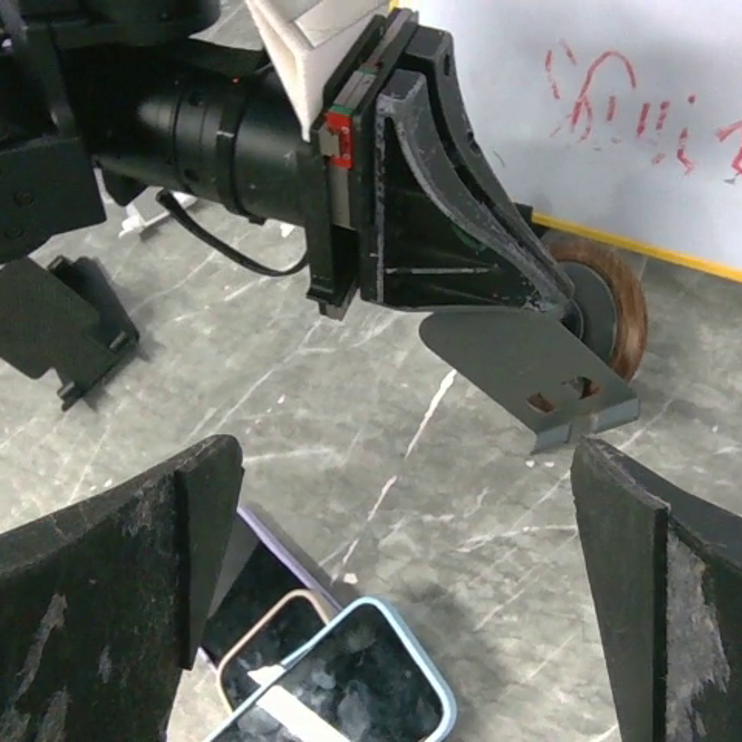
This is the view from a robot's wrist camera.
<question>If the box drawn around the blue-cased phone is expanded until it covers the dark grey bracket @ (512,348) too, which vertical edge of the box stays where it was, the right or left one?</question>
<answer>left</answer>
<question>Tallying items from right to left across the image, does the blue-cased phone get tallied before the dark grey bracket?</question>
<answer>no</answer>
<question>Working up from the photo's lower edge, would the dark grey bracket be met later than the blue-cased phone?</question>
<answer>yes</answer>
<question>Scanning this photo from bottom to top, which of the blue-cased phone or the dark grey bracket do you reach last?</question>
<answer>the dark grey bracket</answer>
